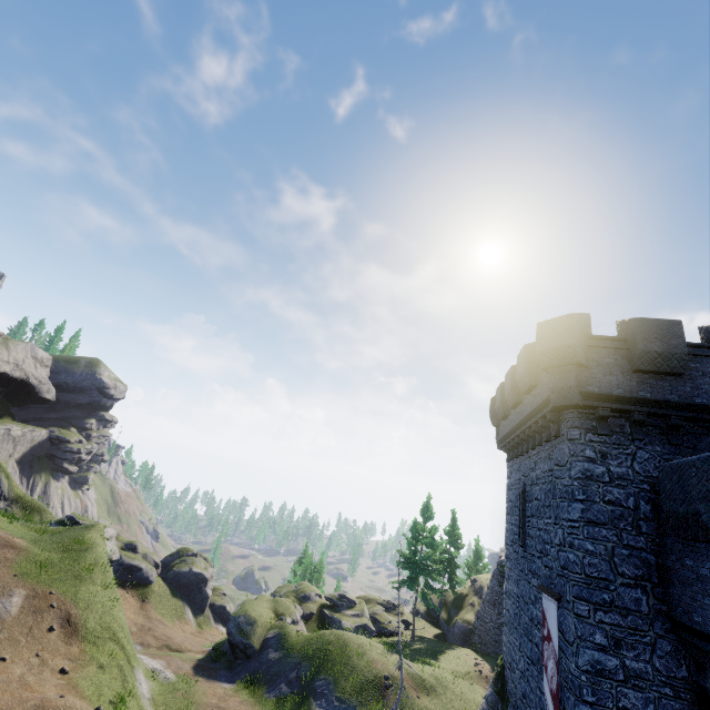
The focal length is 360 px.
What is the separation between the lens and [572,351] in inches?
468

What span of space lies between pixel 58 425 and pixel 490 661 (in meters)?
81.8

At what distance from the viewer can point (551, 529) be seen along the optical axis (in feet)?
40.8

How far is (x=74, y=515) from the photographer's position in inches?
1043

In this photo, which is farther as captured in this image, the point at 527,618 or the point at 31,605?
the point at 31,605

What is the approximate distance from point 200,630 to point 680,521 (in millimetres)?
44701

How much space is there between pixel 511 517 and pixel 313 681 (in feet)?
47.8

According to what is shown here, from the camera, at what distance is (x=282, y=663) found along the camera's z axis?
72.2 ft

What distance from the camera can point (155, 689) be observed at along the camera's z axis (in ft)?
63.2

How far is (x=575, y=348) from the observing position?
11.8m

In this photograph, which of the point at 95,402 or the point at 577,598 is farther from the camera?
the point at 95,402

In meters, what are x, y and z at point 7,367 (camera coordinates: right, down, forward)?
(-51.65, 1.89, 52.72)

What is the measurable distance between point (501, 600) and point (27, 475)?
73.3 meters

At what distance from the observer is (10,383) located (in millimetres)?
55625

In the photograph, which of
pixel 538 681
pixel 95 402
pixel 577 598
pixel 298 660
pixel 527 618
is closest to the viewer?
pixel 577 598

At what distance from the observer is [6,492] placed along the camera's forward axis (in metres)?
31.7

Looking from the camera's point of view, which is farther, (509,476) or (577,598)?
(509,476)

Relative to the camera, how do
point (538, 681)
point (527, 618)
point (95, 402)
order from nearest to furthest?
point (538, 681)
point (527, 618)
point (95, 402)

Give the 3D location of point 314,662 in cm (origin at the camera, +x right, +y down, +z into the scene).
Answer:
(-240, 1824, 2103)

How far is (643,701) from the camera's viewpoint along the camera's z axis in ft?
29.6

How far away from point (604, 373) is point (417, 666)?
22.6 metres

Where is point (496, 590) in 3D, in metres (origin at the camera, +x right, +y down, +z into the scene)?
(13.41, 22.35, 33.66)

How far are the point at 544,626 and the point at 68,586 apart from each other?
835 inches
